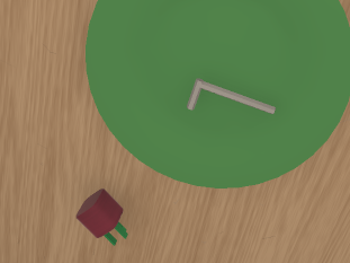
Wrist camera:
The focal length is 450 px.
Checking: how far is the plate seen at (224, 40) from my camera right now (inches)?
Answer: Approximately 12.3in.
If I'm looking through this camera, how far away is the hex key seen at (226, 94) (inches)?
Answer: 12.8in, roughly.
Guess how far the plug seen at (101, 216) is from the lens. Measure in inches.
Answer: 14.5in, roughly.
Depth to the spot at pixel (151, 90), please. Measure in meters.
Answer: That's 0.339m.
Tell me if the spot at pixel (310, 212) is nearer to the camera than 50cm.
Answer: Yes.
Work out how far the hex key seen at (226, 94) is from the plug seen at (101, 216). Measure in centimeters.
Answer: About 14.2cm apart.
